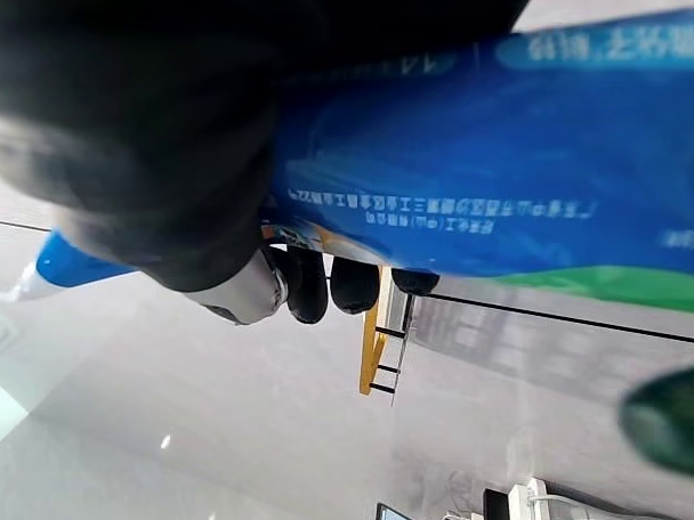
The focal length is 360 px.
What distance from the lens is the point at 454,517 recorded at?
30.69 inches

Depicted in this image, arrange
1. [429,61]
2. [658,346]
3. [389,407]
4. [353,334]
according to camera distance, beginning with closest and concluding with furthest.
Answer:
1. [429,61]
2. [658,346]
3. [353,334]
4. [389,407]

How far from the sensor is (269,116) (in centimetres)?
7.4

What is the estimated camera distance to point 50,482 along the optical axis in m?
1.028

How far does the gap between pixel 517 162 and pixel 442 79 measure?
20 mm

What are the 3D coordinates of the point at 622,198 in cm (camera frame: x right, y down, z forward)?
(4.6, -1.0, 6.4)

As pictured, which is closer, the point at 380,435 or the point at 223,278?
the point at 223,278

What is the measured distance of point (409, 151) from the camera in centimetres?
7.2

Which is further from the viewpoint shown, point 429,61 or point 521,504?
point 521,504

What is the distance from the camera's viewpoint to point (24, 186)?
0.190ft

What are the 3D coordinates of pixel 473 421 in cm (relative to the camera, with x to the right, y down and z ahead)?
(23.3, 30.0, 67.2)

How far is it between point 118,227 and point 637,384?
0.652 meters

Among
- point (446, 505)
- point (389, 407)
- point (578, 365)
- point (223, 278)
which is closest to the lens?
point (223, 278)

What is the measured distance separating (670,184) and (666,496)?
2.716ft

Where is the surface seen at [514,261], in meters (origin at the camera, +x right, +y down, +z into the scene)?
(0.035, 0.000, 0.079)

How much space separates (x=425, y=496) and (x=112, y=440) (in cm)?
102.5

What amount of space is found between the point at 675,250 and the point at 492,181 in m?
0.032

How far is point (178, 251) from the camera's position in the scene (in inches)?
2.86

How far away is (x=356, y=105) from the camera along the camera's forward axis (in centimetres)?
7.6

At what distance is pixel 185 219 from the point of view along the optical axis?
0.068 m

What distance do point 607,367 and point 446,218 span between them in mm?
576

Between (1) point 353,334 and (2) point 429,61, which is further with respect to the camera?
(1) point 353,334

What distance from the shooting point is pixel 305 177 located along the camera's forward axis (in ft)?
0.284
